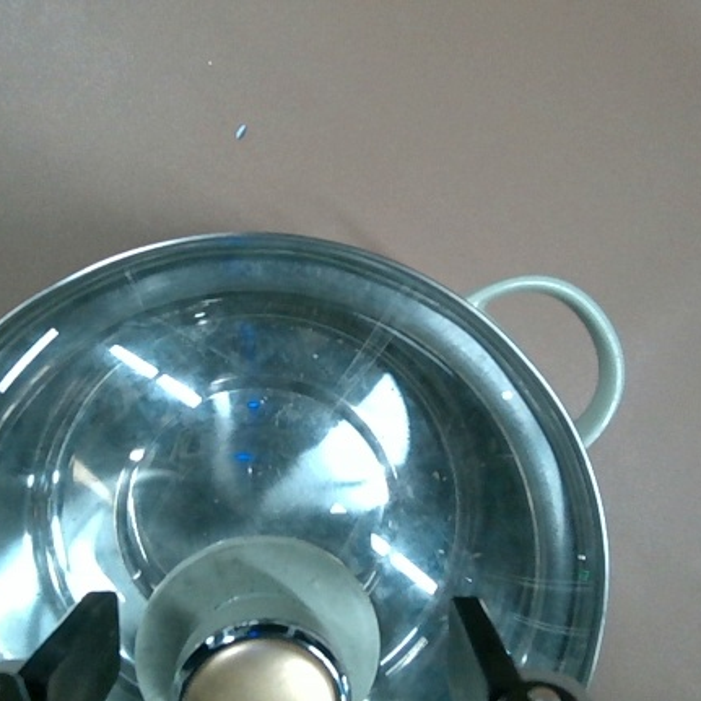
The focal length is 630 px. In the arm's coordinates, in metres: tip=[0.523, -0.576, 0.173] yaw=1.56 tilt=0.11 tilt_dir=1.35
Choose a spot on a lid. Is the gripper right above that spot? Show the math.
Lid: at (205, 391)
Where the gripper would land: (284, 635)
Gap right in the image ≈ -0.028 m
Gap up in the image ≈ 0.053 m
Image right, in the arm's axes = (cos(yaw), sin(yaw)) = (cos(1.56), sin(1.56)) = (0.011, 1.000)
Image up, in the arm's axes = (-sin(yaw), cos(yaw)) = (-1.000, 0.011)
Move = gap right × image right + gap up × image up = -0.028 × (0.011, 1.000) + 0.053 × (-1.000, 0.011) = (-0.053, -0.027) m
New position = tip + move = (0.523, -0.576) + (-0.053, -0.027) = (0.470, -0.603) m
Length of the move = √((-0.053)² + (-0.027)²) = 0.059 m
Lined up (within 0.02 m)? 0.059 ≥ 0.02, so no
